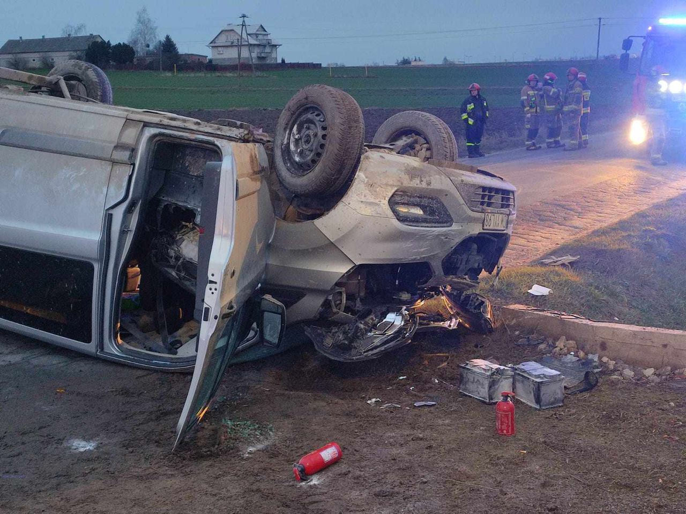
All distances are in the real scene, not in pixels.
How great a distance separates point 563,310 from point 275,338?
10.4ft

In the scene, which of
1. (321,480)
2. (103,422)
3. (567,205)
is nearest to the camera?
(321,480)

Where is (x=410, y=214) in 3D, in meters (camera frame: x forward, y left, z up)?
(4.50, -0.44, 0.27)

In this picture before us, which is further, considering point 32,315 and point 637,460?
point 32,315

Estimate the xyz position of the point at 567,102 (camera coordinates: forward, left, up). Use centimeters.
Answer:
(1711, -554, 381)

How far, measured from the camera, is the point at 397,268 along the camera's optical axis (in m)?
4.75

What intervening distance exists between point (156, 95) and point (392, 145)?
2356 cm

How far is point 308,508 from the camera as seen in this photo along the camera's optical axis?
2969 millimetres

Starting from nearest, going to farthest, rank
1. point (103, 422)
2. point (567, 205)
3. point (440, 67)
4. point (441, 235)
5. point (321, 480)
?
point (321, 480), point (103, 422), point (441, 235), point (567, 205), point (440, 67)

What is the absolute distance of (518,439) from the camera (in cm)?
367

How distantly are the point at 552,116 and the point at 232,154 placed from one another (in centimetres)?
1525

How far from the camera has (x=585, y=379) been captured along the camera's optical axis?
14.4 feet

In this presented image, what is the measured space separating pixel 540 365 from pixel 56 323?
122 inches

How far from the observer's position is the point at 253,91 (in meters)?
31.1

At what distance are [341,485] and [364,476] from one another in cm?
14

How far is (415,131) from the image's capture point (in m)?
5.60

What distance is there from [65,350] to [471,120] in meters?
11.6

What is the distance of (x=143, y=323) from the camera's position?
16.1 ft

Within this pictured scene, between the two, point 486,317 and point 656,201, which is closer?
point 486,317

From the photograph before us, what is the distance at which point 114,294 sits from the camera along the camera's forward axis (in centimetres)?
421

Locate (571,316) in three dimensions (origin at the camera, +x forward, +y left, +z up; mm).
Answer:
(5383, -1768, -459)

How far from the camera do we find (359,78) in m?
38.7

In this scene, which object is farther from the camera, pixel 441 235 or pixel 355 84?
pixel 355 84
